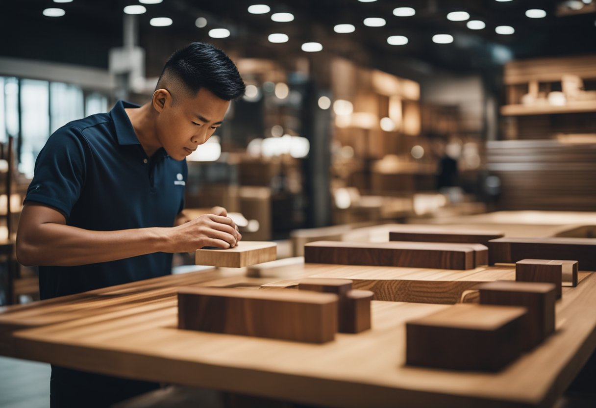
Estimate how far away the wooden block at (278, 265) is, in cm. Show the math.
Opposite edges: (246, 275), (304, 261)
True span ≈ 15.3 cm
Span in the image = √((304 - 246)² + (275 - 261)²) = 60 px
Focal length ≈ 630 px
Distance from the camera = focal length · true span / span in the image = 630 · 15.3 / 60 = 160.7 cm
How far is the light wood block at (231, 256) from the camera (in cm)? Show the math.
Opposite edges: (194, 254), (277, 254)
True span ≈ 19.0 cm
Span in the image = 277 - 194 = 83 px
Distance from the camera = focal length · true span / span in the image = 630 · 19.0 / 83 = 144.2 cm
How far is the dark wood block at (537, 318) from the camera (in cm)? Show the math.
Opposite edges: (479, 302), (555, 302)
True span ≈ 11.7 cm
Span in the image = 555 - 479 = 76 px
Distance from the camera = focal length · true span / span in the image = 630 · 11.7 / 76 = 97.0 cm
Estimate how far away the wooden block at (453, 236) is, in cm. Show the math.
Opposite edges: (389, 232), (502, 237)
True span ≈ 35.0 cm
Span in the image = √((502 - 389)² + (237 - 232)²) = 113 px
Distance from the camera = focal length · true span / span in the image = 630 · 35.0 / 113 = 195.1 cm
